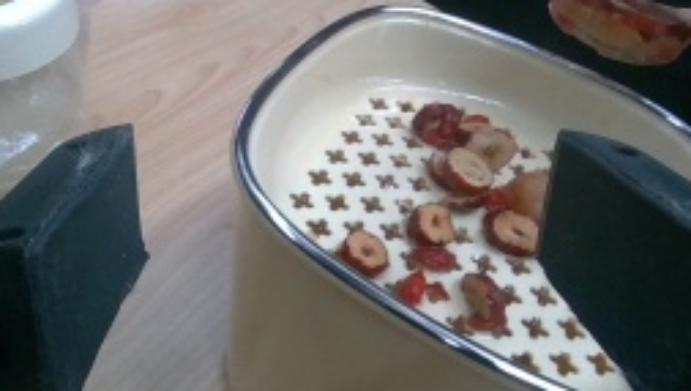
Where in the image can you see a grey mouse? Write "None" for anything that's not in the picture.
None
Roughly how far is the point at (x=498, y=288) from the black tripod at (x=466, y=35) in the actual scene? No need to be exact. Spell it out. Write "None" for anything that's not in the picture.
None
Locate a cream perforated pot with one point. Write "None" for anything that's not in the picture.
(x=331, y=337)
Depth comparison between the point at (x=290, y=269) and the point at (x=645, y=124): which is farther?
the point at (x=645, y=124)
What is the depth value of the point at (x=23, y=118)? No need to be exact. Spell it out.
six inches
